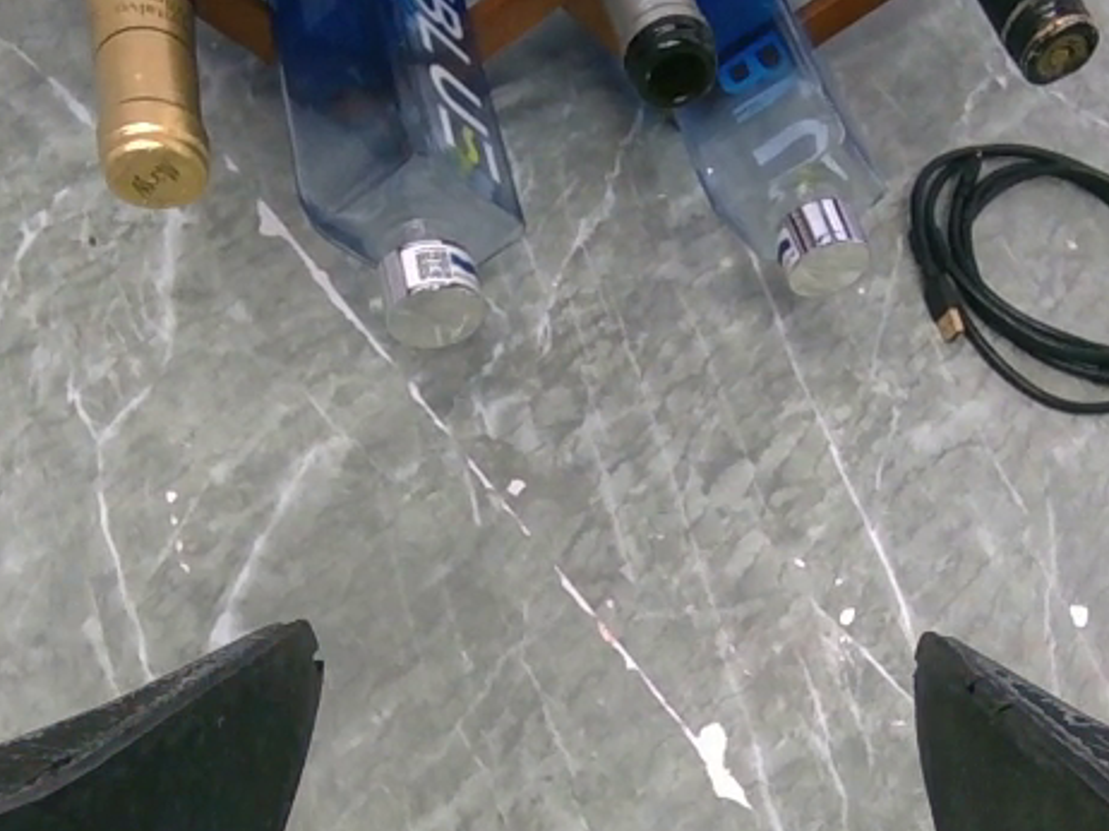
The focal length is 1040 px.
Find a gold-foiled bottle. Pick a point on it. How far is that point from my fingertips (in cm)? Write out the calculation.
Where the fingertips would meet: at (612, 654), depth ≈ 14.9 cm
Gold-foiled bottle: at (152, 27), depth ≈ 29.4 cm
Ahead = object depth - fingertip depth = 29.4 - 14.9 = 14.5 cm
Right of the fingertips ≈ -13.8 cm
Down from the fingertips ≈ -16.2 cm
Distance = √(ahead² + right² + down²) = √(14.5² + (-13.8)² + (-16.2)²) = 25.8 cm
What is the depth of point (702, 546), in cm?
42.0
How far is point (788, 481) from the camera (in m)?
0.442
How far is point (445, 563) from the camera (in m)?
0.394
